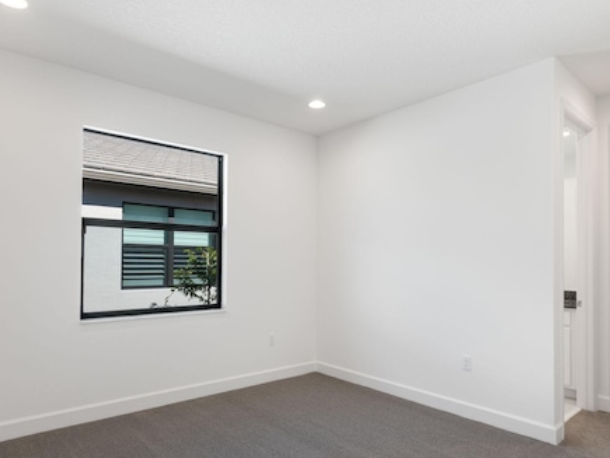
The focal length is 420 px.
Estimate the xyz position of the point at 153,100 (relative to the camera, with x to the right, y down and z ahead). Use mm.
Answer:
(-1317, -1107, 3786)

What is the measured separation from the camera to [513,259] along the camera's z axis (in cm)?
320

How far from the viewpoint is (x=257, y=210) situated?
4427mm

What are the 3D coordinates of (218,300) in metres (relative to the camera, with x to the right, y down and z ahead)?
(-0.87, 0.73, 4.20)

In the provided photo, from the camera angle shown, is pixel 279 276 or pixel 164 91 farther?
pixel 279 276

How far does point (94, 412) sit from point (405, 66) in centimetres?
359

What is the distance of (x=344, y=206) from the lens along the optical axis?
465 centimetres

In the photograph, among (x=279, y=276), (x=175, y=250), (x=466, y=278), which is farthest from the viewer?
(x=175, y=250)

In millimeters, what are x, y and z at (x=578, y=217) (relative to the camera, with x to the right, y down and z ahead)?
(2386, -85, 3737)

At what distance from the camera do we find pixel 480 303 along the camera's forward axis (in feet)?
11.1

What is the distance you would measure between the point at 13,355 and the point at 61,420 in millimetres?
610

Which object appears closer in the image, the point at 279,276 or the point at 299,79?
the point at 299,79

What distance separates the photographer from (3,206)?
299 centimetres

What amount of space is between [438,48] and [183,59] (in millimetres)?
1807

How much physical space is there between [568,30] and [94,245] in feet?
18.7

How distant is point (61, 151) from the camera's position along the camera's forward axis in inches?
128

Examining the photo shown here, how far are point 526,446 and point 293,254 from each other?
2785 millimetres

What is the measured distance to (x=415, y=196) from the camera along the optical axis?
394 centimetres

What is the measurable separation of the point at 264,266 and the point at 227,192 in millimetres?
855

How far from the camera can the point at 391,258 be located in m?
4.10

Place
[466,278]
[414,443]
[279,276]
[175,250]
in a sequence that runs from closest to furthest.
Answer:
[414,443] < [466,278] < [279,276] < [175,250]

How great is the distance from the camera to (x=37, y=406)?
9.87ft

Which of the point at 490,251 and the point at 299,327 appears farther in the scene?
the point at 299,327
